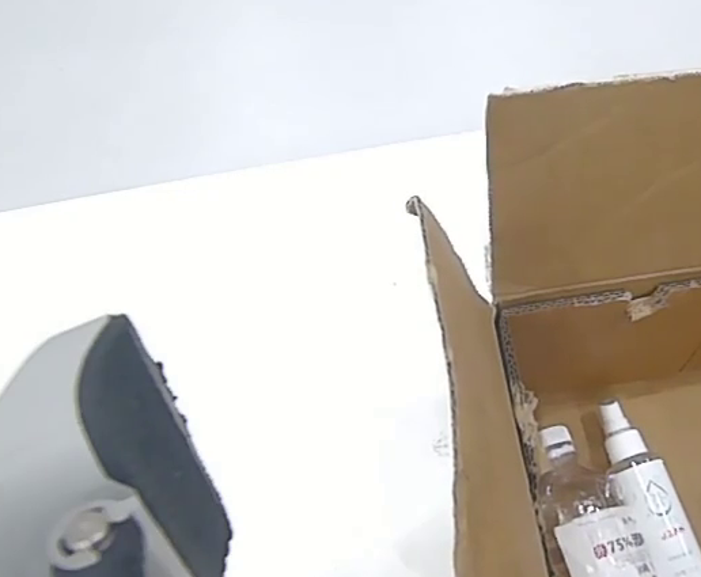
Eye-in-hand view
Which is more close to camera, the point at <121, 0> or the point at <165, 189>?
point at <165, 189>
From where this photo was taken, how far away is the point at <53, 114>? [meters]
1.54
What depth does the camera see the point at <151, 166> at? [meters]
1.44
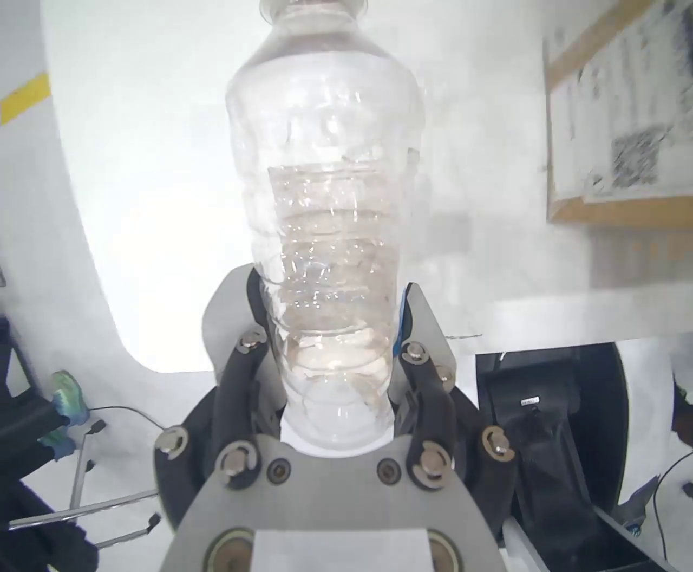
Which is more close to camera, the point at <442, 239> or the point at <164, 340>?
point at <442, 239>
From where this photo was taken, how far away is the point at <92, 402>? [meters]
1.16
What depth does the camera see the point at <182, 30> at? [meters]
0.19
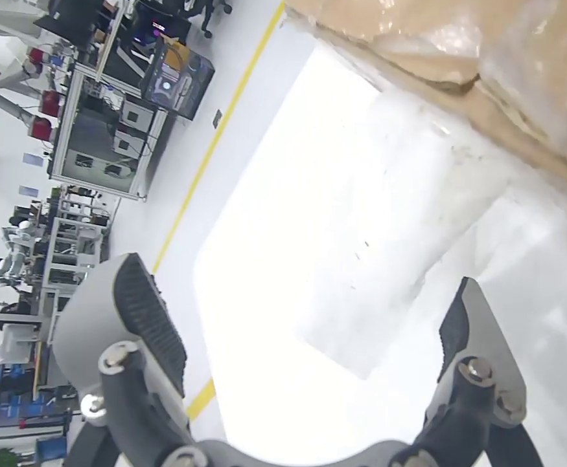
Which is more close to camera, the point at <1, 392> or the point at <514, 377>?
point at <514, 377>
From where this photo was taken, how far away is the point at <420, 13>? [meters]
0.09
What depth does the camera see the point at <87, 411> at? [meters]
0.08
